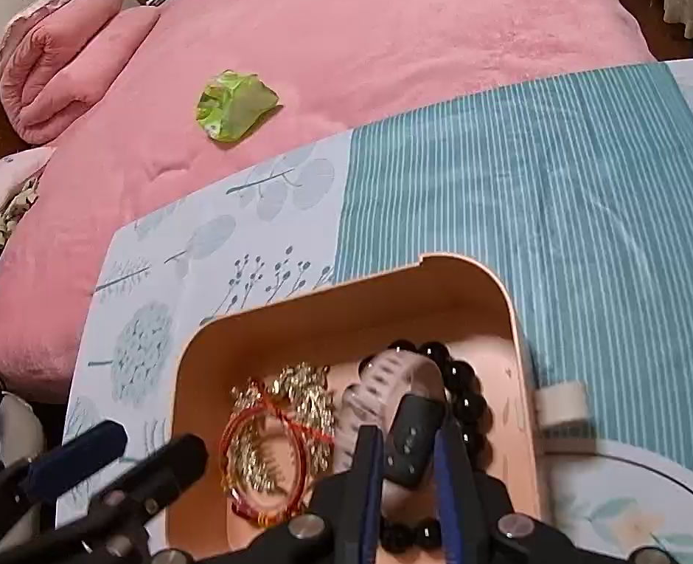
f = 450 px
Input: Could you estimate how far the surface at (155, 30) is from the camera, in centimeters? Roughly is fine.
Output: Approx. 152 centimeters.
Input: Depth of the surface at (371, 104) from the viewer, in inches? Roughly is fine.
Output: Approx. 21 inches.
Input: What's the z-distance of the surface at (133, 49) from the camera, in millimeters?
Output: Approx. 1509 millimeters.
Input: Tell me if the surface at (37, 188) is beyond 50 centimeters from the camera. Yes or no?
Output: Yes.
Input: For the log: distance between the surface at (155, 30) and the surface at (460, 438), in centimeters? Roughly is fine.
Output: Approx. 196 centimeters.
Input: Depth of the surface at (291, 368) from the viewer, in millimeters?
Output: Approx. 233 millimeters.
